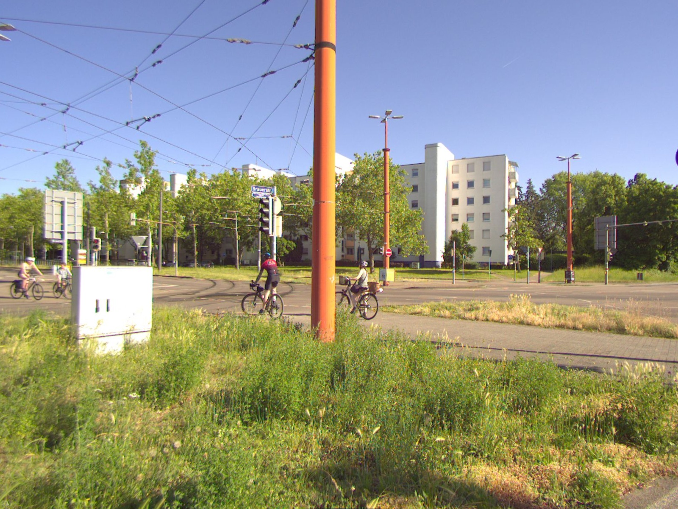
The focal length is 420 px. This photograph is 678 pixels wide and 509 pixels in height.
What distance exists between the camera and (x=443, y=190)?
73.4 m

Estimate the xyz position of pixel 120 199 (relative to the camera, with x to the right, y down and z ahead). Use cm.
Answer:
(-2326, -566, 4508)

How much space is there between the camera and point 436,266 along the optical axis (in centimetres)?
6369

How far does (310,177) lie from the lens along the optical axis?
25.2ft

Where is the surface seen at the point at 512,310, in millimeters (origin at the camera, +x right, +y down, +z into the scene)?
(4821, 1493, 11472)

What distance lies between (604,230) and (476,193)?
31.5 metres

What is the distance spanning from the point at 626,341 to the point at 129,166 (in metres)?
46.9

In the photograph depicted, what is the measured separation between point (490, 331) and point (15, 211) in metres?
73.7

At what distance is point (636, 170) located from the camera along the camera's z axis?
250 feet

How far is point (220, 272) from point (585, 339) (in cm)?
3968

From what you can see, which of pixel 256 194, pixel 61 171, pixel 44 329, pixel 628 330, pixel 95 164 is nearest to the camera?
pixel 44 329

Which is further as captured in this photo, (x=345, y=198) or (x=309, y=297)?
(x=345, y=198)

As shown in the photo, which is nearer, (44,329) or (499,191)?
(44,329)

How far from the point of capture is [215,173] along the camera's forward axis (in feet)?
208

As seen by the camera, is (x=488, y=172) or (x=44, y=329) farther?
(x=488, y=172)

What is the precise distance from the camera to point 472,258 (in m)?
71.2

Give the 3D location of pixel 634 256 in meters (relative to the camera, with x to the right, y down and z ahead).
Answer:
(40.99, 0.33, 57.01)

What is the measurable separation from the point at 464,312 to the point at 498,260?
185 feet

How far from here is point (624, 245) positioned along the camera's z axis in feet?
189

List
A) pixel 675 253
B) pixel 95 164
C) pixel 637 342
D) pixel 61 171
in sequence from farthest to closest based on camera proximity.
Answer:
pixel 675 253
pixel 61 171
pixel 95 164
pixel 637 342

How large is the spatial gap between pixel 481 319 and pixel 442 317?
3.59ft

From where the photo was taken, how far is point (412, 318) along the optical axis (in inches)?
445

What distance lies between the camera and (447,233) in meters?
73.3
